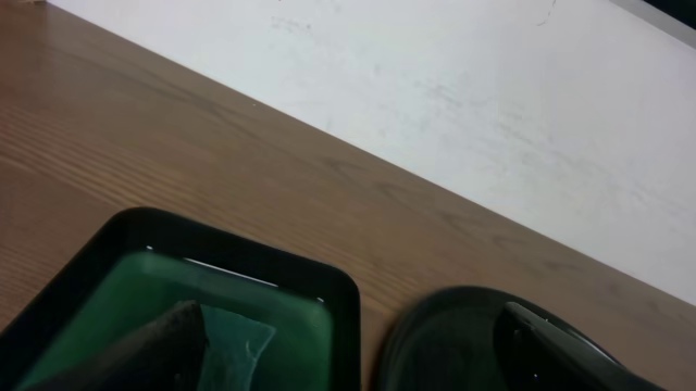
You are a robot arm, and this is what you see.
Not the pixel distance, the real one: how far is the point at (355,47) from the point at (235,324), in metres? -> It's about 0.442 metres.
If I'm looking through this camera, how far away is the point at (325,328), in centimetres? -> Roughly 28.5 centimetres from the viewpoint.
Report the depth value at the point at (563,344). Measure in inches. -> Somewhere near 2.7 inches.
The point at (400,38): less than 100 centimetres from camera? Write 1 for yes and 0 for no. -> 1
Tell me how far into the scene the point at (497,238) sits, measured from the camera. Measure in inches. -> Close to 22.2 inches.
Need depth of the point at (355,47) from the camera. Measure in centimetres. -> 53.3 centimetres or so.
